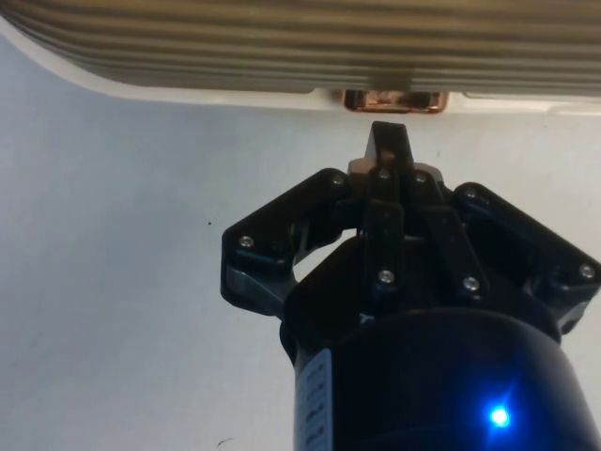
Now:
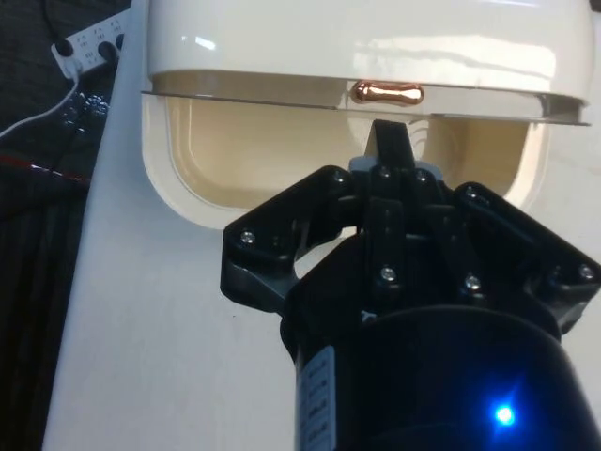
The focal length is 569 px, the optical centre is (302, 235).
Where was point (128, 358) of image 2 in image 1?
[56, 283]
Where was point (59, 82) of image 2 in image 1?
out of view
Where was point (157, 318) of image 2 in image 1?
[90, 226]
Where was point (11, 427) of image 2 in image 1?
out of view
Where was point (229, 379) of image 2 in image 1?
[209, 308]
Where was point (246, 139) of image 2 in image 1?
out of view
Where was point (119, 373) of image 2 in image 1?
[48, 303]
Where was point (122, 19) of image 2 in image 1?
out of view
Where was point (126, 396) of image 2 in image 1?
[63, 333]
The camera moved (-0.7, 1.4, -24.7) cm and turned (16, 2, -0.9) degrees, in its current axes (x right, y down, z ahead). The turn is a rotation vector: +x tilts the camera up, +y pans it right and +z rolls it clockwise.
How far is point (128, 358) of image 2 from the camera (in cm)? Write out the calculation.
Match in image 1: (56, 283)
Lens distortion: small
With the camera's turn undone = (56, 283) rotated by (-16, -2, 0.9) degrees = (13, 449)
Parallax in x = 13 - 128 = -115 px
Pixels from centre = 13 - 302 = -289 px
Depth = (focal length * move right - pixels from centre * move ahead) / parallax = (569 * (-0.7) - (-289) * (-24.7)) / (-115) = (-398.3 - 7138.3) / (-115) = -7536.6 / (-115) = 65.5 cm
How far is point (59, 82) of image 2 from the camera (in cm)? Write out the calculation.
Match in image 1: out of view, so can't triangulate
Estimated depth ~ 136.3 cm
